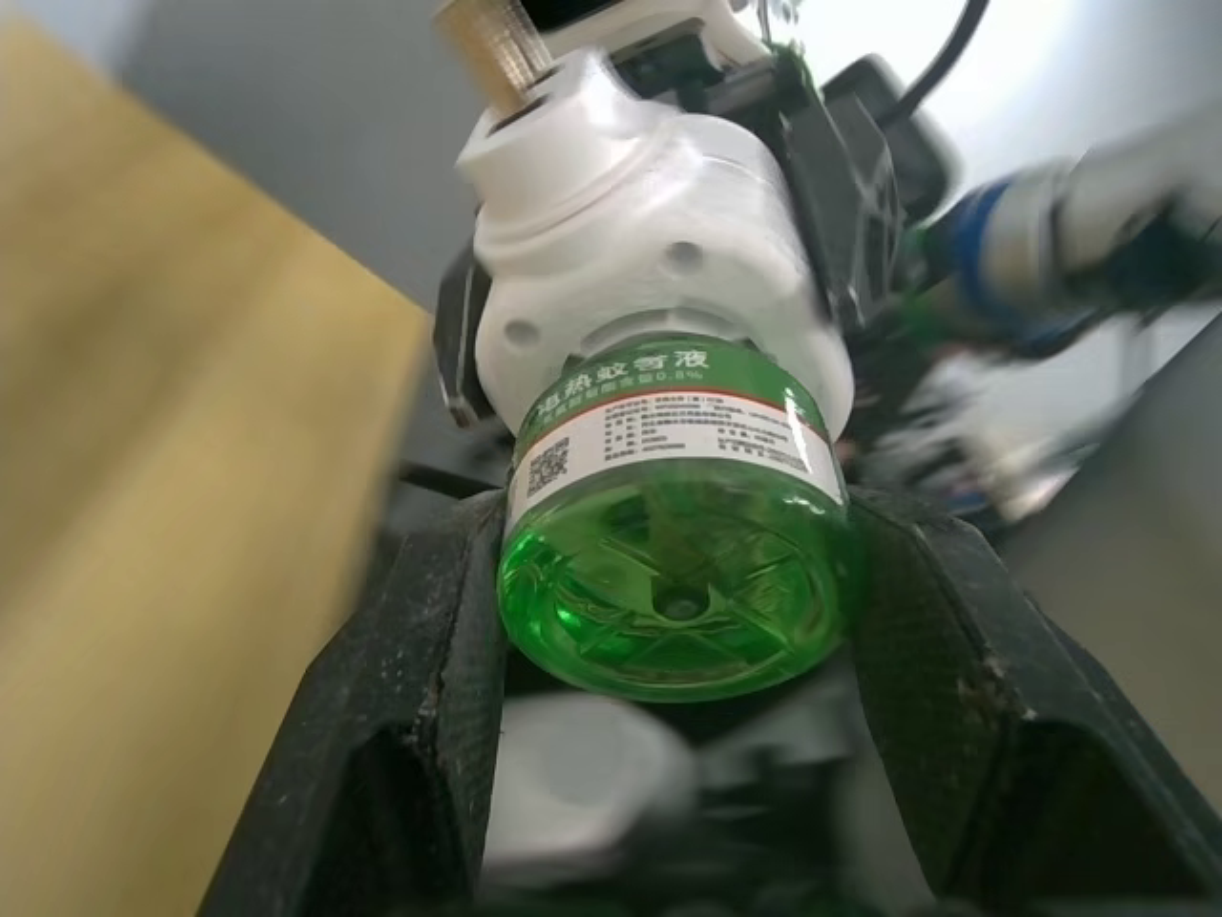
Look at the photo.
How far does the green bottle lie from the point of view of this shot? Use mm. 83
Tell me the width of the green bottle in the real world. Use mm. 36
